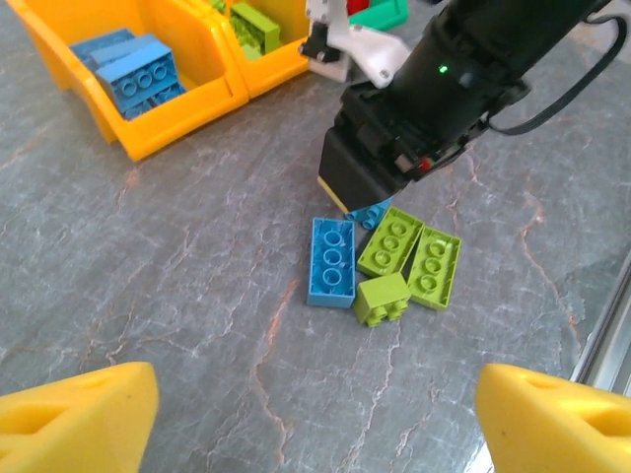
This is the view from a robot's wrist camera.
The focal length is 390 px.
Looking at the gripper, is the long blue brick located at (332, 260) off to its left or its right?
right
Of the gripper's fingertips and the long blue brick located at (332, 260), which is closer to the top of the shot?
the long blue brick located at (332, 260)
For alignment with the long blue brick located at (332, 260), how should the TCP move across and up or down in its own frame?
right 0.5in and down 2.7in
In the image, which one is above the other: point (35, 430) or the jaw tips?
the jaw tips
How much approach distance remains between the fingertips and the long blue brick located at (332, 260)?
7.2in
